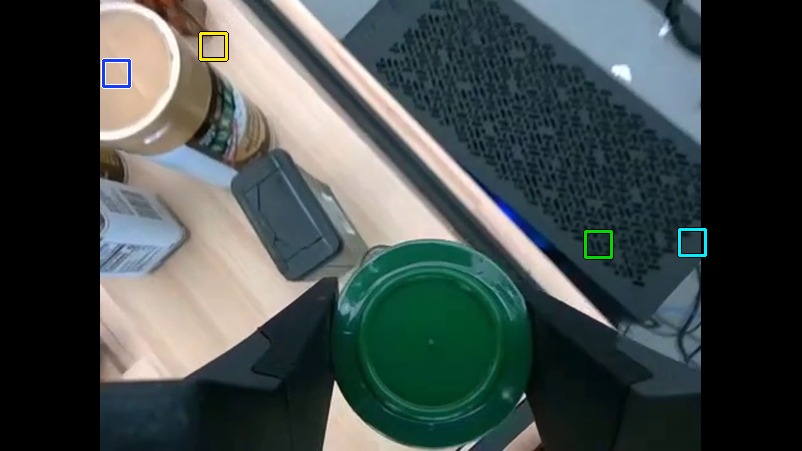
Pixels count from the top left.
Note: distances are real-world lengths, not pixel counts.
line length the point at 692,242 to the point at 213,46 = 23.9 in
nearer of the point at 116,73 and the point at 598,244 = the point at 116,73
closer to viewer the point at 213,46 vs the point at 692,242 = the point at 213,46
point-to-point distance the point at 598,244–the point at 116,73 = 22.2 in
